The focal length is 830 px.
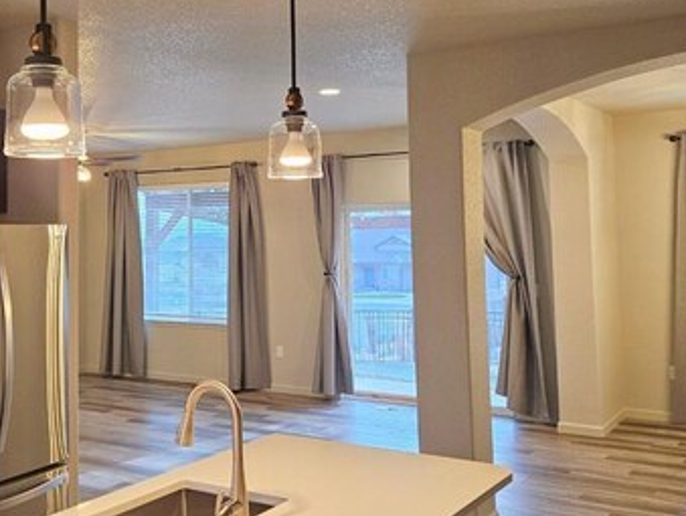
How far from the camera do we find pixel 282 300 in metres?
8.55

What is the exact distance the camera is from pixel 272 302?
8.61m

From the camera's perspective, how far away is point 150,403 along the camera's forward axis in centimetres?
800

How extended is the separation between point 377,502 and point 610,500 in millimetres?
3422

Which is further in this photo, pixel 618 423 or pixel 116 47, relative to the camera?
pixel 618 423

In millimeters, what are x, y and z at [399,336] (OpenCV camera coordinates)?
(538, 764, 8374)

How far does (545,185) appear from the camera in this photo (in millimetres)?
7249

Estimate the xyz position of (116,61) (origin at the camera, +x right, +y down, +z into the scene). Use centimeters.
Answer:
(-125, -108, 438)

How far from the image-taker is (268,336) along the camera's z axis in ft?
28.3

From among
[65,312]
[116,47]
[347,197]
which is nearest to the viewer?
[65,312]

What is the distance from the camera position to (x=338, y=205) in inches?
319

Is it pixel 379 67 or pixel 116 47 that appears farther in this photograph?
pixel 379 67

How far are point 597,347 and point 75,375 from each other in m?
4.60

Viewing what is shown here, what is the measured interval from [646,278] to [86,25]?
546 cm

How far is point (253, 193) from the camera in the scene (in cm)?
849

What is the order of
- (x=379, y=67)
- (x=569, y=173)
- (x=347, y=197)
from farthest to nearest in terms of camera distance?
(x=347, y=197)
(x=569, y=173)
(x=379, y=67)

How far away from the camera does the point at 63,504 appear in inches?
135

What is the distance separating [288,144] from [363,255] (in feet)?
19.6

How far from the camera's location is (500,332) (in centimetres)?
760

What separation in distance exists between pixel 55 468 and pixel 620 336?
5.41 m

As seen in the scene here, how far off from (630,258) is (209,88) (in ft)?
13.5

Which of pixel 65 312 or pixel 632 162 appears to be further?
pixel 632 162

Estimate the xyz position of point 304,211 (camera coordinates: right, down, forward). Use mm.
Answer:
(-398, -478, 8396)
